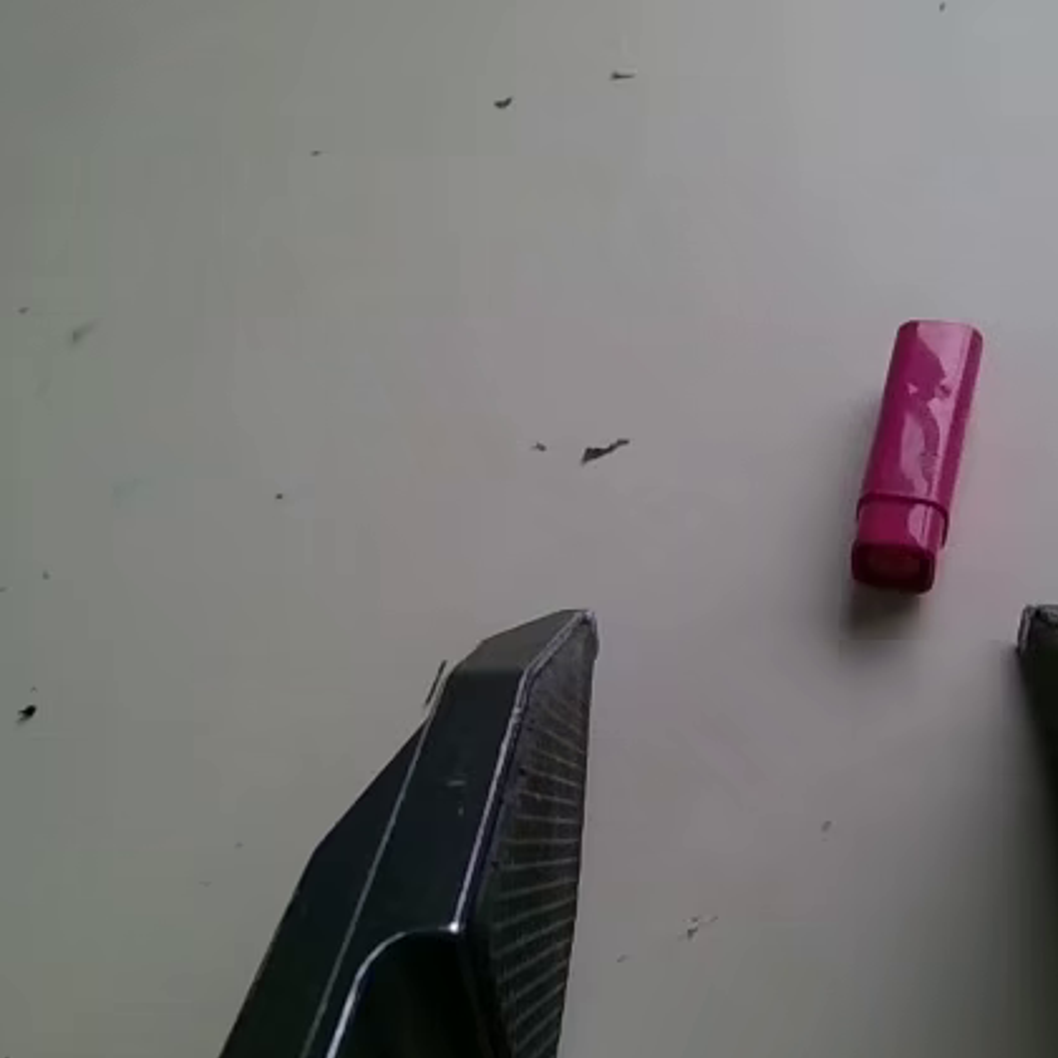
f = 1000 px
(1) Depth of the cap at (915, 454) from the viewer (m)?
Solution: Roughly 0.103 m.
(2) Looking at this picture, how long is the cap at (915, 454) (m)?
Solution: Maybe 0.031 m.
